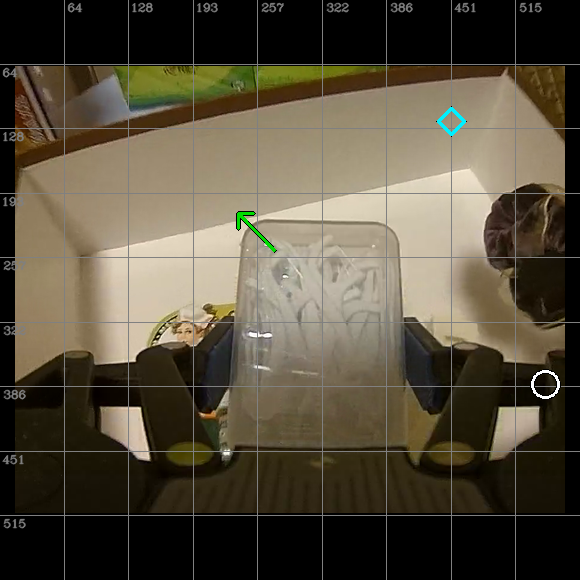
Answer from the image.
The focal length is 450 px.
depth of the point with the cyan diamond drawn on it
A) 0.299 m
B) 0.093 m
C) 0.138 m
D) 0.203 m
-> A)
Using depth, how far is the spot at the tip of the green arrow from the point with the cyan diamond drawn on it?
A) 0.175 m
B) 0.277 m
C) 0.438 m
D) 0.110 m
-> A)
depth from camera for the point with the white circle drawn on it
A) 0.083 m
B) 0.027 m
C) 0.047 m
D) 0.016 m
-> A)
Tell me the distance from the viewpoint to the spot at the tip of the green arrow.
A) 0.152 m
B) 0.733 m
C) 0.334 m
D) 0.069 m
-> C)
